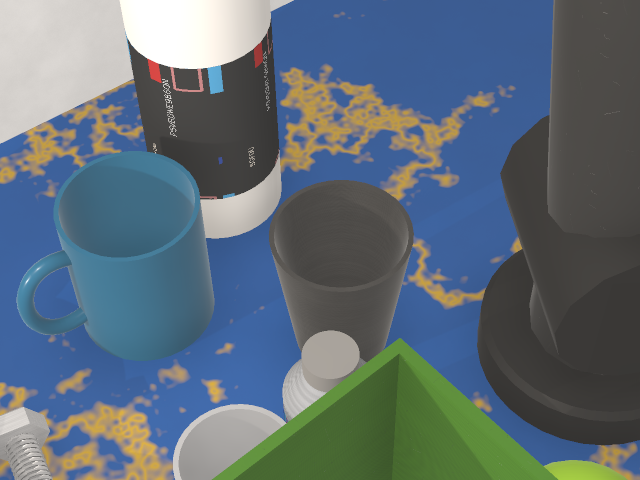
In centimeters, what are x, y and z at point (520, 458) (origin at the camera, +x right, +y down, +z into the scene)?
(8.6, 9.4, 52.3)

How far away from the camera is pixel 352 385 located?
0.548 m

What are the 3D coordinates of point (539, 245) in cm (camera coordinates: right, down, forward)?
(11.8, 0.3, 65.2)

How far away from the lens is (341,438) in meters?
0.572

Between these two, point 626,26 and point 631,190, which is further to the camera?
point 631,190

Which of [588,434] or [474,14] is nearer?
[588,434]

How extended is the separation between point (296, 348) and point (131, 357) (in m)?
0.103

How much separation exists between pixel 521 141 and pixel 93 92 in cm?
50.3

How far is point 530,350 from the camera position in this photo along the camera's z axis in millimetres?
720

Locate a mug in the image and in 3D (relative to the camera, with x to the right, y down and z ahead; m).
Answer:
[135, 289], at (-0.107, 0.029, 0.705)

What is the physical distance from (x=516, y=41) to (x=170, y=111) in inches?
12.95

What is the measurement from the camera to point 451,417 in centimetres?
55.2

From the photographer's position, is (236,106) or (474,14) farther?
(474,14)

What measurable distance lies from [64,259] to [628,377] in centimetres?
33.5

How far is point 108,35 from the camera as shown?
3.401 feet

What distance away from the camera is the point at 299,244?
0.738 m

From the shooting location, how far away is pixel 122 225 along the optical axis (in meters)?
0.783

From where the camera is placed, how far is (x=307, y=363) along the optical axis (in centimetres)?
62.3
